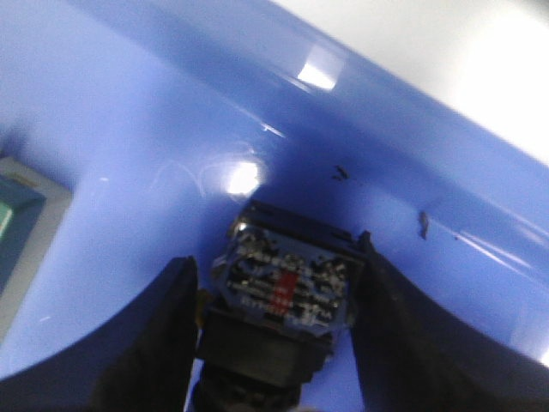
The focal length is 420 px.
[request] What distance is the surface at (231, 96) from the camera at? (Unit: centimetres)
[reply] Approximately 12.4 centimeters
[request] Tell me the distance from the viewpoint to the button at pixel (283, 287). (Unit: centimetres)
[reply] Approximately 10.4 centimeters
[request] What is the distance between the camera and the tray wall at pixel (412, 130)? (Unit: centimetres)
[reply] Approximately 9.9 centimeters
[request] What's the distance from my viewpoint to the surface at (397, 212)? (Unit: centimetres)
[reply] Approximately 12.8 centimeters
